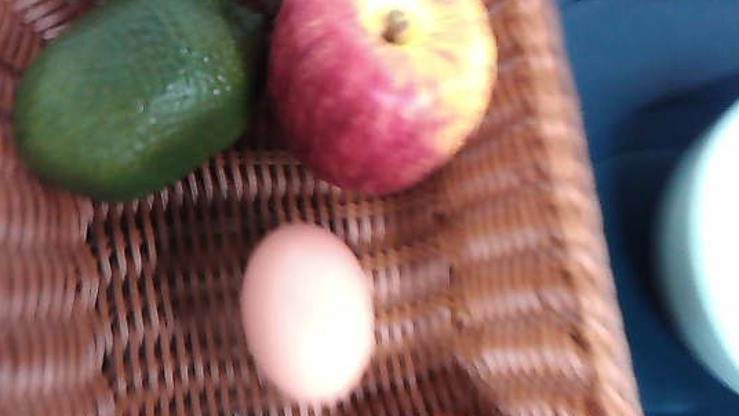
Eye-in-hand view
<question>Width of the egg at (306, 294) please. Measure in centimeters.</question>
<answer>4.3 cm or so.</answer>
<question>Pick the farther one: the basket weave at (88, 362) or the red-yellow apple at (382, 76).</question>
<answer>The basket weave lies farther out.</answer>
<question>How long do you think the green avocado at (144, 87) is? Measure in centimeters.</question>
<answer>It's about 8.5 cm long.</answer>
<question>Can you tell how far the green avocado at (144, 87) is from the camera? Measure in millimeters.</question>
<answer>177 mm, roughly.</answer>
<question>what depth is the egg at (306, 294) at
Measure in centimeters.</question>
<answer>About 19.7 cm from the camera.</answer>
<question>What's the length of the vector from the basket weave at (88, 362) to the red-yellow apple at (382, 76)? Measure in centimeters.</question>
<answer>The distance is about 13.3 cm.</answer>
